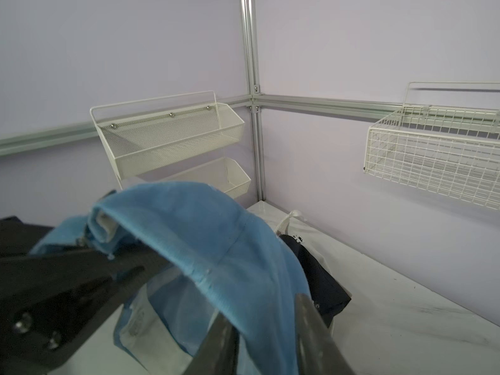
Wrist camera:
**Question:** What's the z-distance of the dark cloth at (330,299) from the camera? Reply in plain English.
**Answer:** The camera is separated from the dark cloth at (330,299) by 0.423 m.

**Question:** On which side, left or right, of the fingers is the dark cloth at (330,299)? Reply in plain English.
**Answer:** To center on the dark cloth at (330,299), the arm must translate right.

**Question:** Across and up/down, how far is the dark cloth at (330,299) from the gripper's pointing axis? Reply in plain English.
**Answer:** The in-plane displacement from the gripper axis to the dark cloth at (330,299) amounts to 0.129 m right and 0.291 m down.

